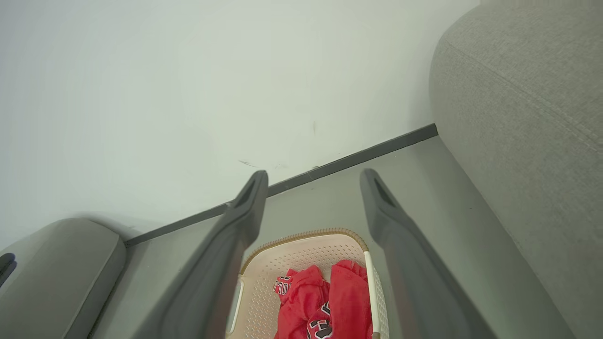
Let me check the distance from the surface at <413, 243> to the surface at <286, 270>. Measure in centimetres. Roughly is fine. Roughly 55 centimeters
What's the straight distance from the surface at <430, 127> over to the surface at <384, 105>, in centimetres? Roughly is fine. Roughly 16 centimeters
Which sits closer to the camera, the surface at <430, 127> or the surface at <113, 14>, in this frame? The surface at <113, 14>
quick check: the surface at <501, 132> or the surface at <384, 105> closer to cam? The surface at <501, 132>
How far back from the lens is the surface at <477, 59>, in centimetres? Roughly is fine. Roughly 29 centimeters
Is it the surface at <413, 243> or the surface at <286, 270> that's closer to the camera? The surface at <413, 243>
